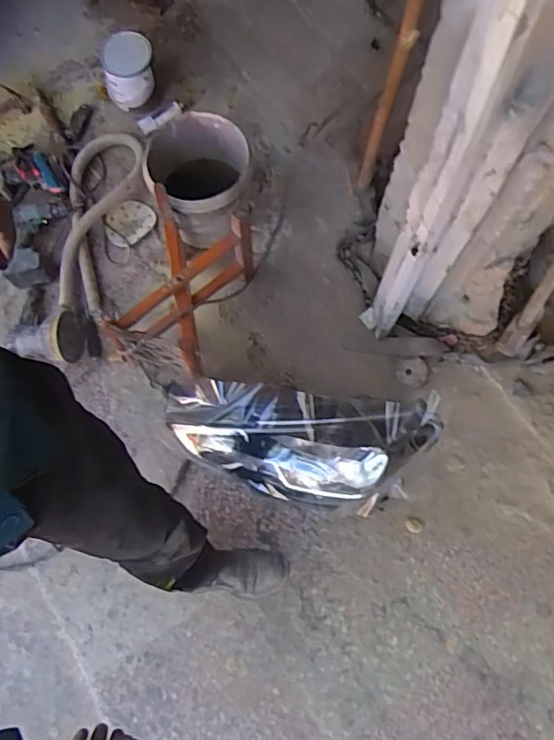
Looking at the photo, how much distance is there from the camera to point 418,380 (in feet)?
4.97

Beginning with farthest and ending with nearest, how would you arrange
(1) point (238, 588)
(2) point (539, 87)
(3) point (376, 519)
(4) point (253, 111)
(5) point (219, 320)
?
1. (4) point (253, 111)
2. (5) point (219, 320)
3. (3) point (376, 519)
4. (1) point (238, 588)
5. (2) point (539, 87)

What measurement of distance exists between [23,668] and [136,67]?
164.3 centimetres

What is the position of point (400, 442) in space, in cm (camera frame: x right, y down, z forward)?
(27.2, 15.8, 125.9)

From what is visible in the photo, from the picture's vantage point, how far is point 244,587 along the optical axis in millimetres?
1268

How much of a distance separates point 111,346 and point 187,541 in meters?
0.68

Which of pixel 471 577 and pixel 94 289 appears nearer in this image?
pixel 471 577

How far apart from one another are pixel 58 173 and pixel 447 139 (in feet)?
3.91

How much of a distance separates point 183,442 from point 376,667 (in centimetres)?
68.2

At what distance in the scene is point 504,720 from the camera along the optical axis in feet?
4.17

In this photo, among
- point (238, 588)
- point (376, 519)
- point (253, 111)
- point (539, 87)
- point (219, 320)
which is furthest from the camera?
point (253, 111)

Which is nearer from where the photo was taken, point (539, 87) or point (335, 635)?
point (539, 87)

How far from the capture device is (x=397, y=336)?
5.022ft

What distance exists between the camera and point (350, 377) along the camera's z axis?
1571 mm

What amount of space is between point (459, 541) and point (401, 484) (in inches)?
8.38

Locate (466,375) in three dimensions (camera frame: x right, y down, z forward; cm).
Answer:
(49.5, 1.5, 150.1)

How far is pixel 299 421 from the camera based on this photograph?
4.094ft

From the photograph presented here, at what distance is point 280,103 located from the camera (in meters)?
1.79

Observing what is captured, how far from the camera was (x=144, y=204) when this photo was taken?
1.69 metres

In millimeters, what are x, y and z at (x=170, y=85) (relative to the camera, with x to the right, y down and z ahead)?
(-355, -951, 1917)

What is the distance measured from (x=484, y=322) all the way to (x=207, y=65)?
126.0 centimetres

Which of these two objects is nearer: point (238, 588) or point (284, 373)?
point (238, 588)

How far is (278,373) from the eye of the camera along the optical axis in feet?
5.04
